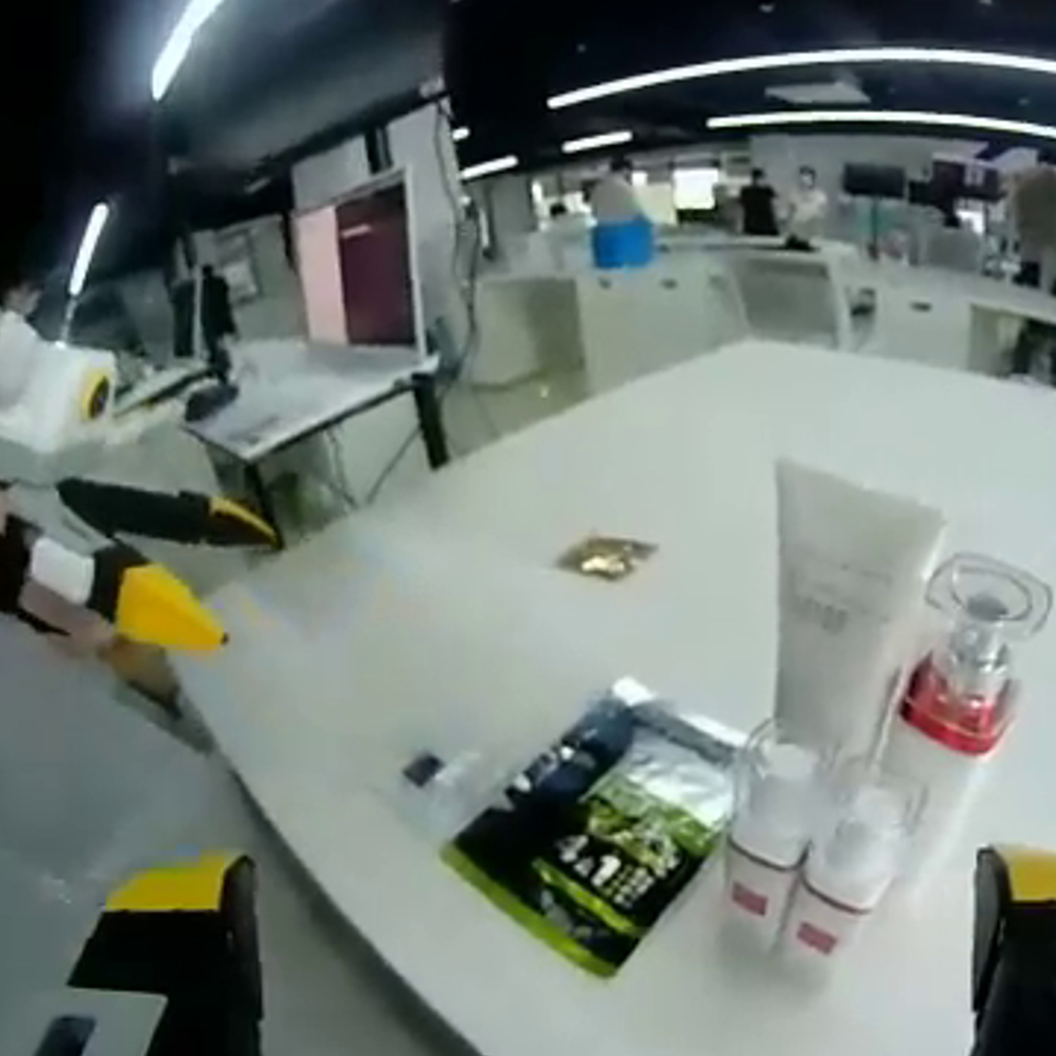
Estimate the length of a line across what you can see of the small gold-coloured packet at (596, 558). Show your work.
Real size ≈ 7.5 cm
Opposite edges: (560, 558), (648, 558)
Size in the image = 648 - 560 = 88 px
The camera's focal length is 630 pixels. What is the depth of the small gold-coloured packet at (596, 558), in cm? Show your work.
Depth = focal length · real size / size in the image = 630 · 7.5 / 88 = 53.7 cm
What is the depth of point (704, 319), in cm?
248.1
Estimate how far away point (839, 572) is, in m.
0.19
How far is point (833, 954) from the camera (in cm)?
18.8
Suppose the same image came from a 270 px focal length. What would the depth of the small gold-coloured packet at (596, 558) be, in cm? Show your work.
Depth = focal length · real size / size in the image = 270 · 7.5 / 88 = 23.0 cm
